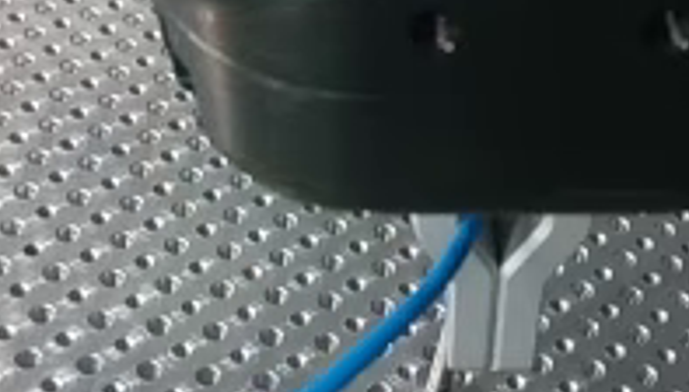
which farther pixel (190, 134) or pixel (180, 306): pixel (190, 134)
pixel (47, 190) depth: 42.5 cm
pixel (110, 141) distance to camera: 44.9 cm
depth of pixel (603, 267): 42.5 cm
pixel (327, 267) depth estimate: 41.5 cm
pixel (173, 96) depth estimate: 47.5 cm
